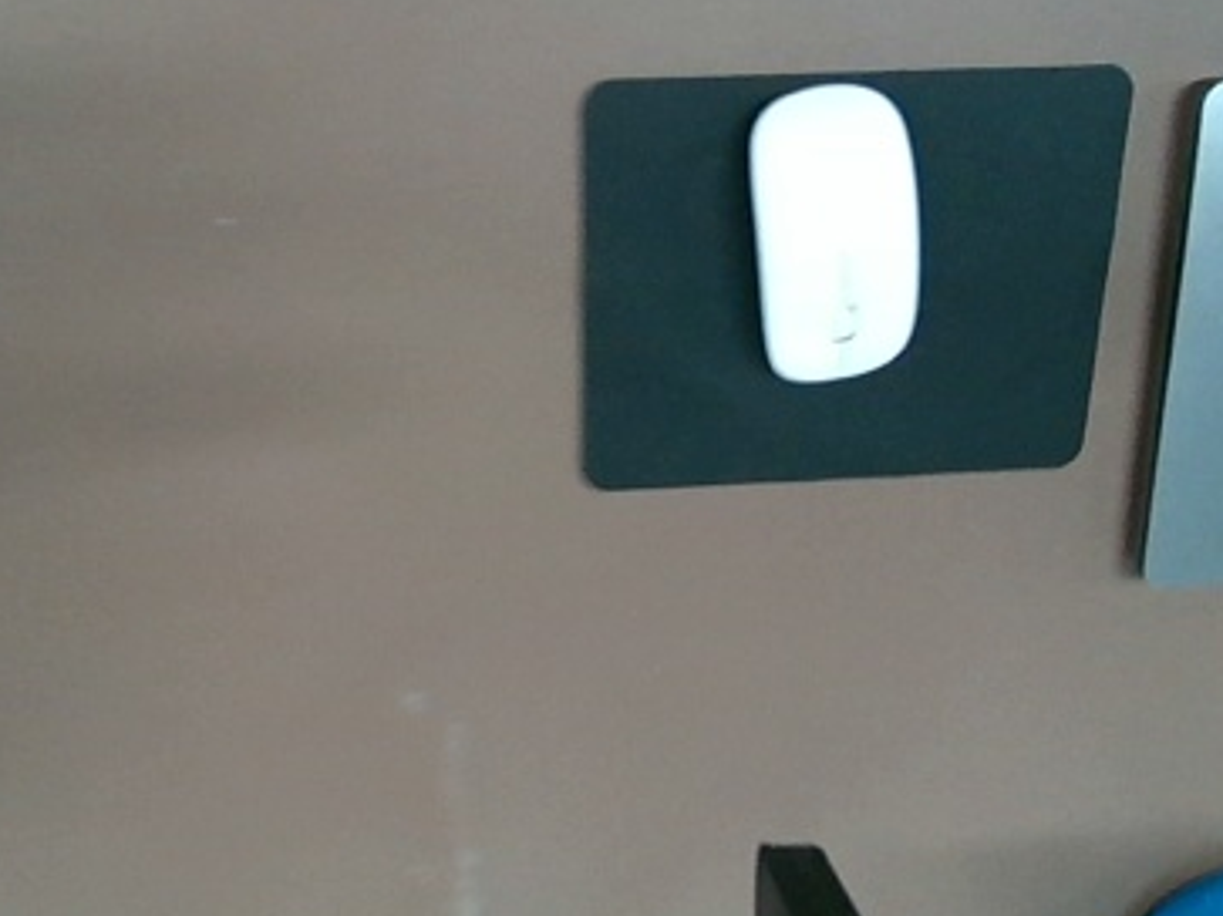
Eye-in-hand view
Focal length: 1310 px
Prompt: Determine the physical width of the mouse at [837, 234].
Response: Roughly 61 mm.

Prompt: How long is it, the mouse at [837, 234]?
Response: 111 mm or so.

